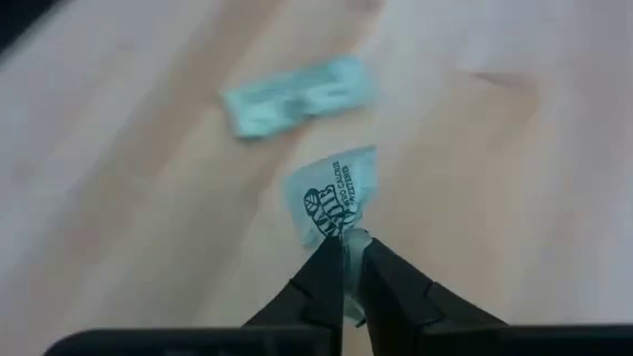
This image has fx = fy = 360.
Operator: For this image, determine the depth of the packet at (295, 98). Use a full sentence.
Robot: Measured from the camera, the packet at (295, 98) is 15.4 cm away.
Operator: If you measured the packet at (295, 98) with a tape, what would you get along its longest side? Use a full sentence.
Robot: From one end to the other, the packet at (295, 98) is roughly 6.5 cm.
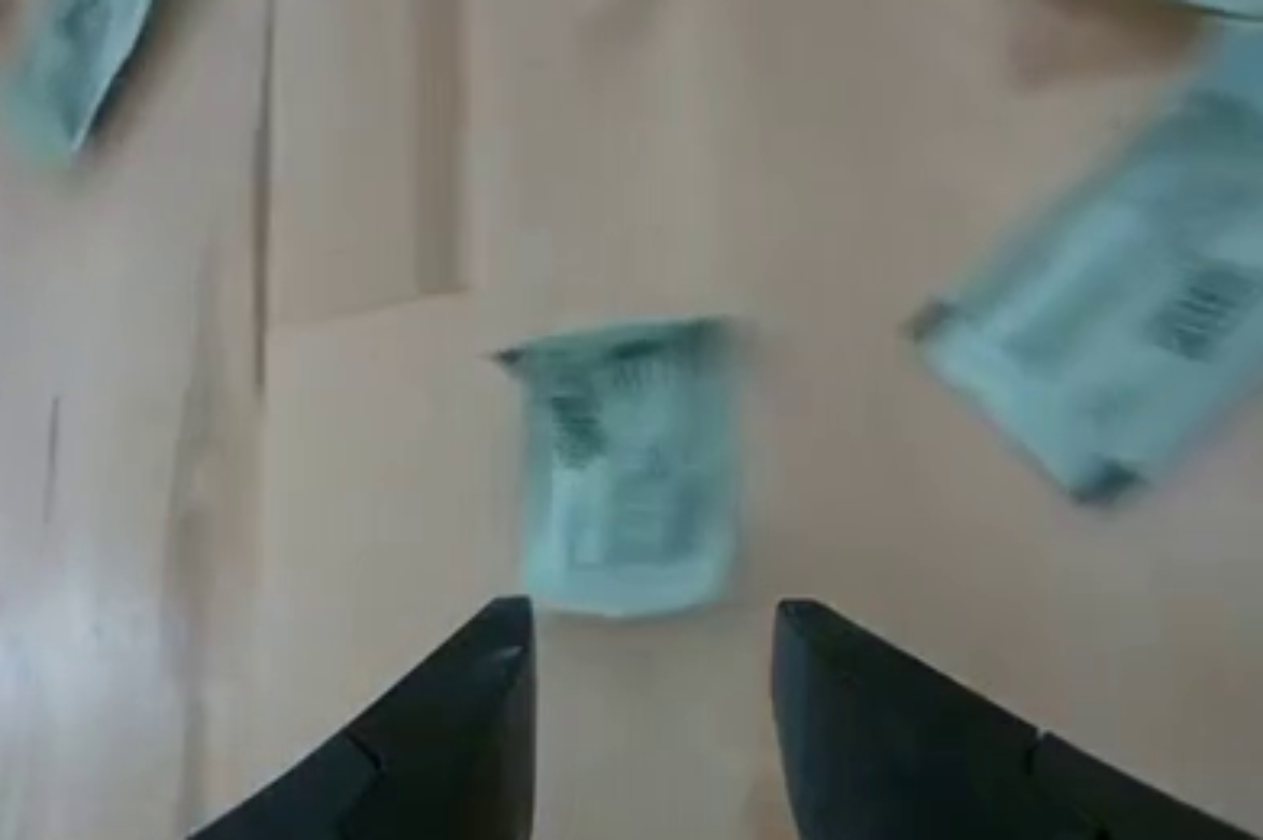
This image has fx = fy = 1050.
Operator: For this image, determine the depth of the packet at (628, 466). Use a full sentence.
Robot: Measured from the camera, the packet at (628, 466) is 15.7 cm away.
